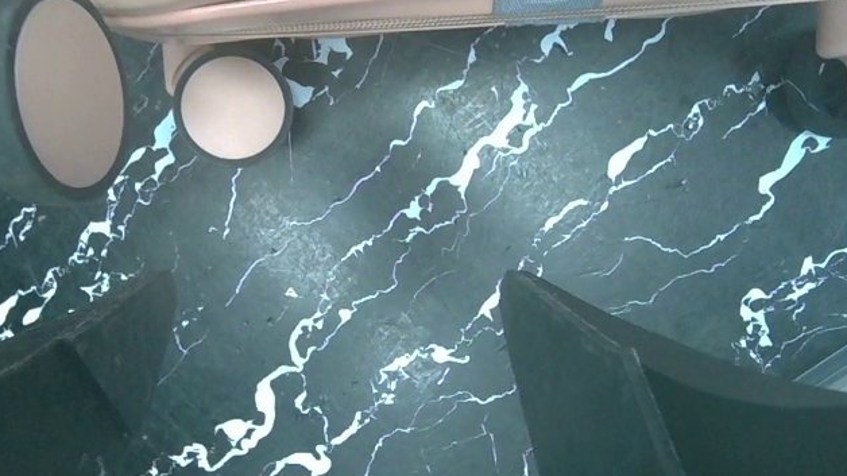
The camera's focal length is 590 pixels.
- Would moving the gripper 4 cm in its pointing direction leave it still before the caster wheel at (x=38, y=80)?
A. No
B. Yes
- A
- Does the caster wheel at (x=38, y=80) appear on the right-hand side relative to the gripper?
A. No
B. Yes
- A
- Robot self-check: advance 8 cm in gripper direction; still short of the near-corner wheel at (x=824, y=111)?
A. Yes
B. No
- A
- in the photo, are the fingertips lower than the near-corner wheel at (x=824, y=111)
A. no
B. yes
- B
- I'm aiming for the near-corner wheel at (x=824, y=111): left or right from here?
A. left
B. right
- B
